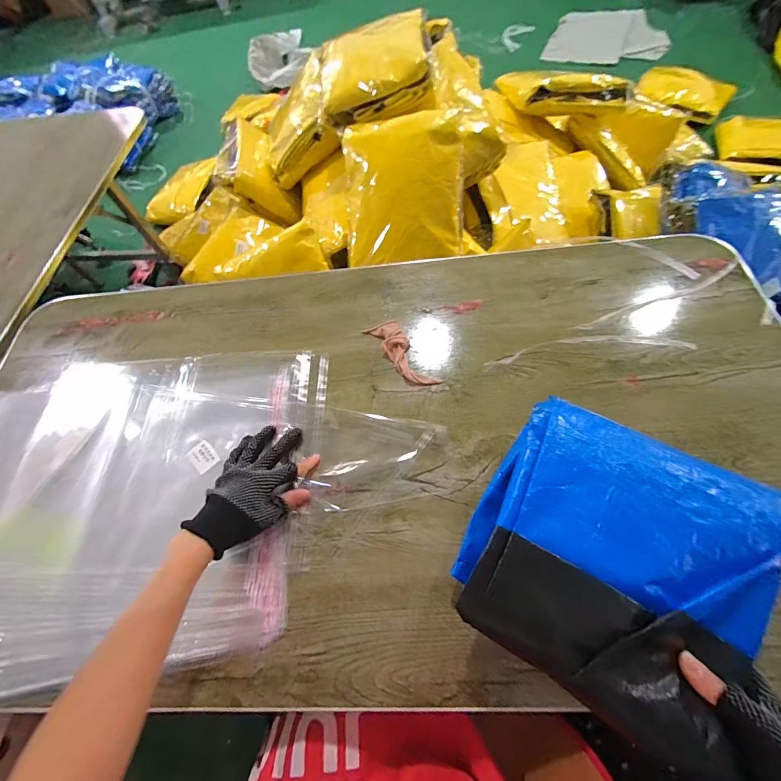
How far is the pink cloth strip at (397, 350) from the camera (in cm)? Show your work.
Edge pixels: (377, 325), (432, 386)
Actual span ≈ 11.9 cm
Span in the image = √((432 − 377)² + (386 − 325)²) = 82 px
Focal length ≈ 380 px
Depth = focal length × actual span ÷ span in the image = 380 × 11.9 ÷ 82 = 55.1 cm
